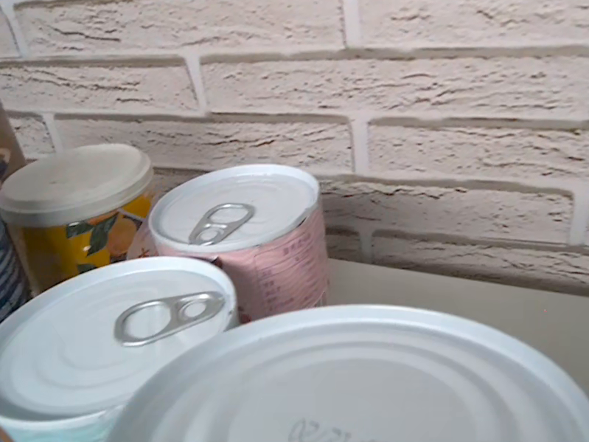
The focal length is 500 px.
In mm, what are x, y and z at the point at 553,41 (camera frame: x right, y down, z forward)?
(168, -109, 307)

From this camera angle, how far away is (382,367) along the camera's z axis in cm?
8.7

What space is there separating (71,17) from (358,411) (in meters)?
0.46

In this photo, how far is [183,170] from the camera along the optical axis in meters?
0.48

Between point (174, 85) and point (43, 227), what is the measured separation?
0.796ft

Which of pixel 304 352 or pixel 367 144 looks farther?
pixel 367 144

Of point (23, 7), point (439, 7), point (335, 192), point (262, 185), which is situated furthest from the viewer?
point (23, 7)

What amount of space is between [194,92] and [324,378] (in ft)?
1.26

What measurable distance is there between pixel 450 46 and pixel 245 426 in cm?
31.5

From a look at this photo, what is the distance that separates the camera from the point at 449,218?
39.4 cm

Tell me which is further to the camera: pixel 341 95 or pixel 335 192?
pixel 335 192

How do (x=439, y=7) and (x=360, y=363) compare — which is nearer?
(x=360, y=363)

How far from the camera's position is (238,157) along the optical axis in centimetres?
45.1

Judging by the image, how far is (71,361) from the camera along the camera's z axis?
150 millimetres

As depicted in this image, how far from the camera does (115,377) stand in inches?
5.58

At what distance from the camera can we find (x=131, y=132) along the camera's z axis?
48.7cm

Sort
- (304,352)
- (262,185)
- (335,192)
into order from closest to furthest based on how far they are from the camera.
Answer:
(304,352) → (262,185) → (335,192)

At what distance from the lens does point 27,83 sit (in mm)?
511

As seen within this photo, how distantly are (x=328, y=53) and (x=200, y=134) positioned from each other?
0.14m

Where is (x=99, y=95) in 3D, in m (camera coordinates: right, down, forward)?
(-0.173, -0.106, 0.482)

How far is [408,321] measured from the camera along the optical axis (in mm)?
98

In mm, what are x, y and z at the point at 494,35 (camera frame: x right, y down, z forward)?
(134, -116, 320)

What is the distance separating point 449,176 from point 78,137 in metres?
0.36
